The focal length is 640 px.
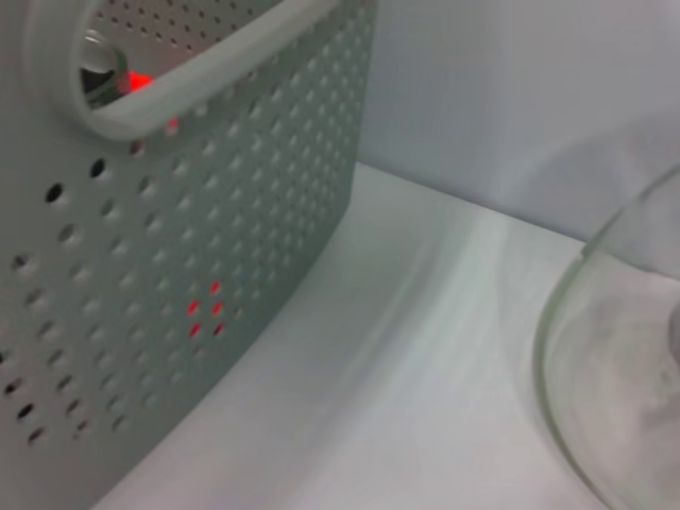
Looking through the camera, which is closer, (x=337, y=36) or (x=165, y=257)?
(x=165, y=257)

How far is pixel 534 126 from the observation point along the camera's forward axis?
0.28m

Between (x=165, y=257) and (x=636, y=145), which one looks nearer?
(x=165, y=257)

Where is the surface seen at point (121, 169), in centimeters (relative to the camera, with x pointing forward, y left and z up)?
(13.0, 4.5, 1.8)

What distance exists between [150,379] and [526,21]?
18.9cm

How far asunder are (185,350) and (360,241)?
117 millimetres

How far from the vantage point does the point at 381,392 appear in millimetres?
231

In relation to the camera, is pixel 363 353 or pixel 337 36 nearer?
pixel 337 36

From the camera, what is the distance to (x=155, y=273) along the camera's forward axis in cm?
15.9

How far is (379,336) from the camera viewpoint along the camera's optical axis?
0.820 ft

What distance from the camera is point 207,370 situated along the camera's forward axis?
213mm

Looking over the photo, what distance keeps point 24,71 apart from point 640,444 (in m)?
0.21

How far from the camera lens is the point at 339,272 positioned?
27.4cm

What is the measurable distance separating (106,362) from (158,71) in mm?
228

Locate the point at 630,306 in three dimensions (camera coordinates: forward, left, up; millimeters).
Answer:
(259, -113, -19)

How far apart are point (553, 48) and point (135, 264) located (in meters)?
0.18

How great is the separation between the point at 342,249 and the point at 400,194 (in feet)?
0.16

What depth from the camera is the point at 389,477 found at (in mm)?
208

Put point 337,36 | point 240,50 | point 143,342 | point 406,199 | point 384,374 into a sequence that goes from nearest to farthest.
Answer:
point 240,50, point 143,342, point 337,36, point 384,374, point 406,199

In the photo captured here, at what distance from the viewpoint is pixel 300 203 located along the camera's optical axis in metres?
0.22

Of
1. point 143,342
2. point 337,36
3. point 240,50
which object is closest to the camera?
point 240,50

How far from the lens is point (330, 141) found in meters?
0.23

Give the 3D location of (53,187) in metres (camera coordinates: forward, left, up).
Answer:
(0.118, 0.053, 0.013)
